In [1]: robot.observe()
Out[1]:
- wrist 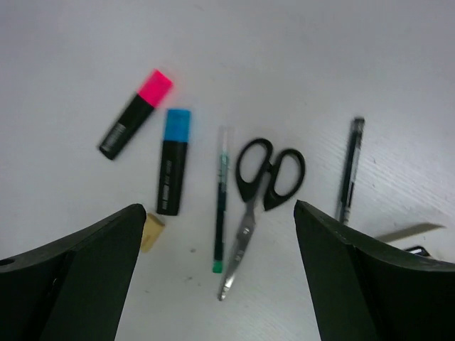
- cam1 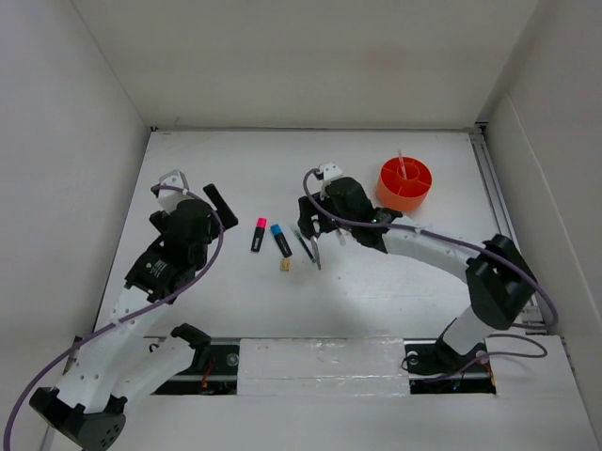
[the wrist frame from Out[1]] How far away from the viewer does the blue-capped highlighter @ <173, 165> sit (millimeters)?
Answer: 271 millimeters
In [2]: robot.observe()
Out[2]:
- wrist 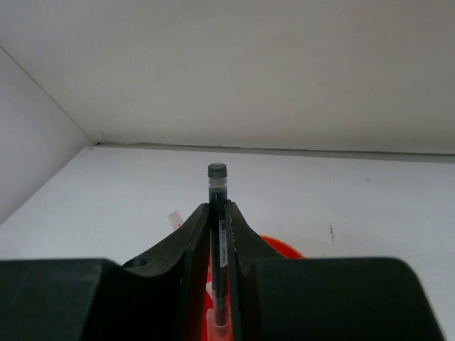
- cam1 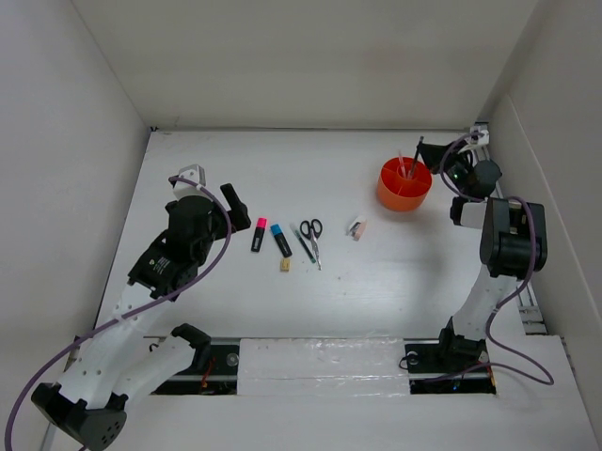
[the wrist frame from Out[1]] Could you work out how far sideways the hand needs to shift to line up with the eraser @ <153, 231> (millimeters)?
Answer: left 67 millimeters
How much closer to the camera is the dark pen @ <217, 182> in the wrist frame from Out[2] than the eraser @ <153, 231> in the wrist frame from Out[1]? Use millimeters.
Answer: 138 millimeters
